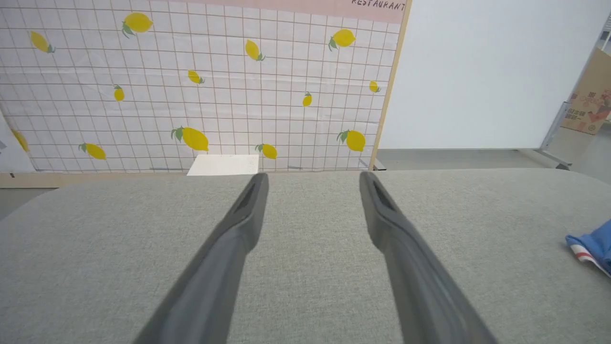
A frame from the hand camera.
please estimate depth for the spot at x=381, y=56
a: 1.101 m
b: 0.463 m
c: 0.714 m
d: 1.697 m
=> c
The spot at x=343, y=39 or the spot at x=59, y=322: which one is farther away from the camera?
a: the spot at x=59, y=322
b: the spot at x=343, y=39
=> b
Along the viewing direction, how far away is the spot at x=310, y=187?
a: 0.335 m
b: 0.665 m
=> a
